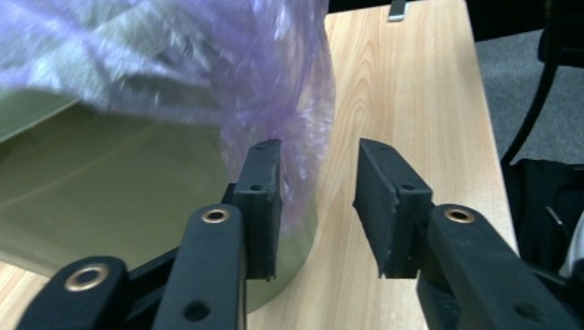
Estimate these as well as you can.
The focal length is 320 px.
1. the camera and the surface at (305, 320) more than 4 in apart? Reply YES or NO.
YES
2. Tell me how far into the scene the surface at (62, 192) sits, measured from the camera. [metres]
Approx. 0.107 m
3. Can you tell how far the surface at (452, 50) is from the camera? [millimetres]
Approx. 356 mm
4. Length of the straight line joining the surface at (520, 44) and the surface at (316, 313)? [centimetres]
Approx. 157.8 cm
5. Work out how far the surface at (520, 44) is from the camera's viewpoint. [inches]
Approx. 51.9 in
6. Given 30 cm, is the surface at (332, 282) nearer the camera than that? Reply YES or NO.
YES
